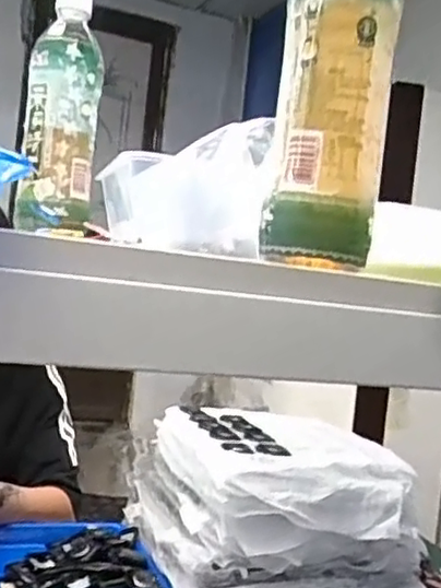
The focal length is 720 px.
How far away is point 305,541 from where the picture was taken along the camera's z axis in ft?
2.61

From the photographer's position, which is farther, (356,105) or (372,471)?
(372,471)

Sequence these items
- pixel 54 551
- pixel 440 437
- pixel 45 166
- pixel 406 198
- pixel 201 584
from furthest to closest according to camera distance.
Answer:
pixel 406 198 > pixel 440 437 > pixel 54 551 > pixel 201 584 > pixel 45 166

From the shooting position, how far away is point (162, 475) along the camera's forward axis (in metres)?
0.99

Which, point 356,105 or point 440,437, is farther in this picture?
point 440,437

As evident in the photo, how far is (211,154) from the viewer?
2.074 ft

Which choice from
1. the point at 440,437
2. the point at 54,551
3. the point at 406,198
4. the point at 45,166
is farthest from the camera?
the point at 406,198

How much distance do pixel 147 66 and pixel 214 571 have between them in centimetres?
236.2

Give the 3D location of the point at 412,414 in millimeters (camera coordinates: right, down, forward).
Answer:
(378, 238, 1424)

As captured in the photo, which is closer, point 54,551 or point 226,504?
point 226,504

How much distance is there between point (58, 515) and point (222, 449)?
12.44 inches

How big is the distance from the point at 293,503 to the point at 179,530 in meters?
0.14

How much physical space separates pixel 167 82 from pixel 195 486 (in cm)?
217.9

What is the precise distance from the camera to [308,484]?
32.01 inches

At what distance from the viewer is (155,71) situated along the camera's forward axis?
2.77 m

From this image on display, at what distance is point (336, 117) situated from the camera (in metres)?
0.39

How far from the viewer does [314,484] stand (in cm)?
81.6

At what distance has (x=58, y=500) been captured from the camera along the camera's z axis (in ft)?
3.32

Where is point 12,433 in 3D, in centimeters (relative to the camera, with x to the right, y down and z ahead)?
(-32.1, 21.5, 110.3)

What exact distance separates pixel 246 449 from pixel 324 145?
522 mm

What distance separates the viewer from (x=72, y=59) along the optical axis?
601mm

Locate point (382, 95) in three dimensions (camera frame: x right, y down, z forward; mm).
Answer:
(91, -111, 405)

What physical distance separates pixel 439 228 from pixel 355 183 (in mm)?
327
